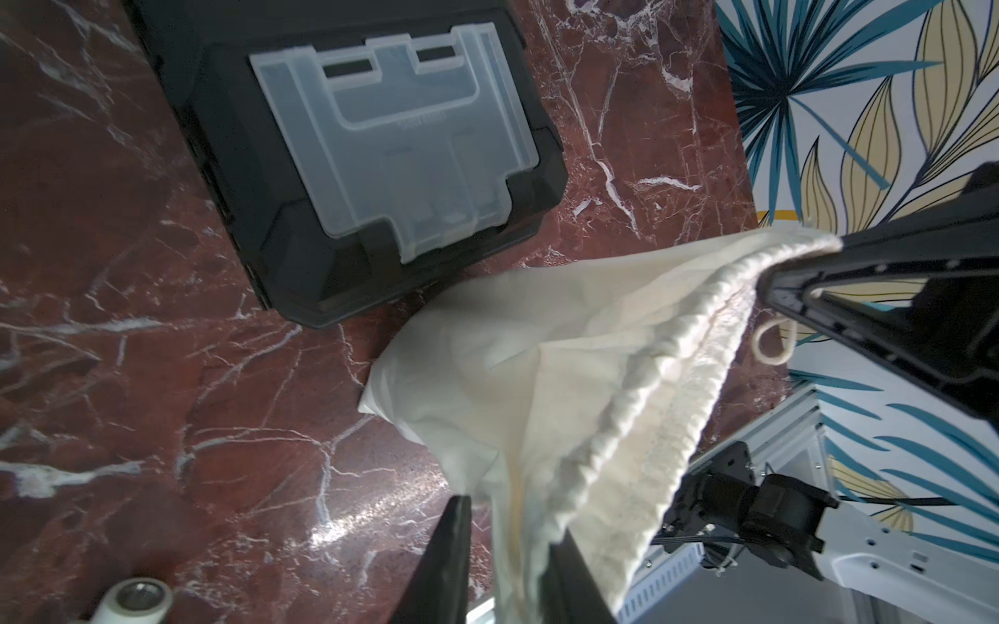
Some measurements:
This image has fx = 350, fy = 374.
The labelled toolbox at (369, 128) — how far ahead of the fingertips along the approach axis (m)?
0.133
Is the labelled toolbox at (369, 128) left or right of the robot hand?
left
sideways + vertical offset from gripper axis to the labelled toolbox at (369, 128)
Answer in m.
0.065 to the left, 0.085 up
